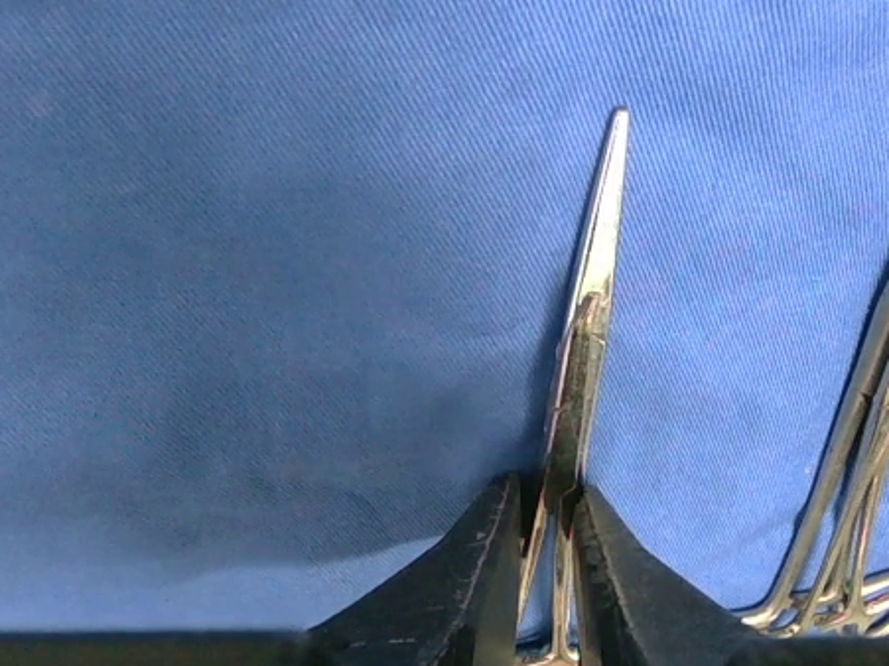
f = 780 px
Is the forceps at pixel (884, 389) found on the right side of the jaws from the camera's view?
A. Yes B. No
A.
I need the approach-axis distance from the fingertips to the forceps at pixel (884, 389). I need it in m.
0.012 metres.
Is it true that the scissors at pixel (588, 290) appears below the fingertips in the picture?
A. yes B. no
B.
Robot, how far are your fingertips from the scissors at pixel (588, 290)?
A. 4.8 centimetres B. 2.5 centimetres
A.
